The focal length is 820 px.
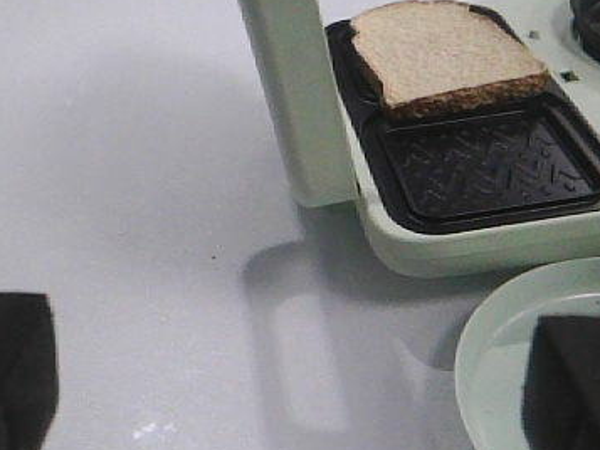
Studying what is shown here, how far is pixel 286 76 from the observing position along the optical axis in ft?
1.140

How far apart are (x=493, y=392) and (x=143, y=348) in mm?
188

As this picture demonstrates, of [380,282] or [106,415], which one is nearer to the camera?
[106,415]

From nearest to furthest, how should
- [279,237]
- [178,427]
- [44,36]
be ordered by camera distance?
[178,427], [279,237], [44,36]

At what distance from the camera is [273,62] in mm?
344

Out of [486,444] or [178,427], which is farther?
[178,427]

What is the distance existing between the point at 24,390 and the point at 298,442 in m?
0.329

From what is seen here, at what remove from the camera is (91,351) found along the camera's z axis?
1.513 feet

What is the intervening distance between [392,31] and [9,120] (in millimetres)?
309

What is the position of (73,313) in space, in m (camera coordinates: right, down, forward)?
(-0.132, 0.051, 0.484)

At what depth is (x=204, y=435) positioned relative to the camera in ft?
1.367

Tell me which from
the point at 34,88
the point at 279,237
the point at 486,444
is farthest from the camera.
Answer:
the point at 34,88

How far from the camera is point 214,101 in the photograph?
65.1 centimetres

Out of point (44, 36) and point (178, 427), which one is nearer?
point (178, 427)

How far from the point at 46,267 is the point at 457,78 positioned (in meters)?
0.284

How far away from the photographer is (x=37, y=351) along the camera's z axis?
0.100 m

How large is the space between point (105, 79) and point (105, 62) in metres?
0.029

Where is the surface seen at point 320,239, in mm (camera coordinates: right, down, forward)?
(13, 9, 518)

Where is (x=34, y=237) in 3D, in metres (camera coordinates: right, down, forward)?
(-0.173, 0.008, 0.538)

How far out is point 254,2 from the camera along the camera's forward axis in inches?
12.81

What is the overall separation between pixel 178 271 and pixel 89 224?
81 millimetres

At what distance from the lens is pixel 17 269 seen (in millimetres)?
516

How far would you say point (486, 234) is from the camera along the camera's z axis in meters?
0.426
